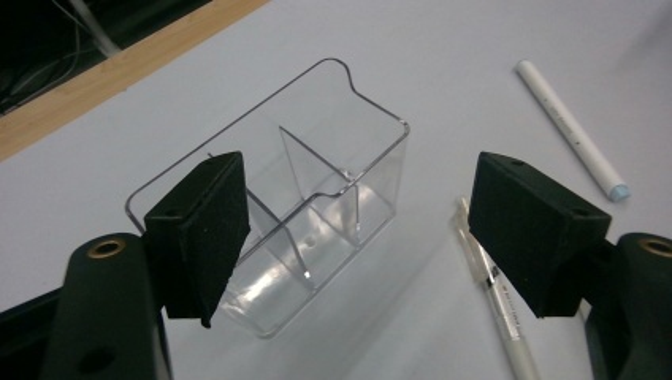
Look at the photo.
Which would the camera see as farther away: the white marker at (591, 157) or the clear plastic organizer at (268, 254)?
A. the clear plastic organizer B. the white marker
B
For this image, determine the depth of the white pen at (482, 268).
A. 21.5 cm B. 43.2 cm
A
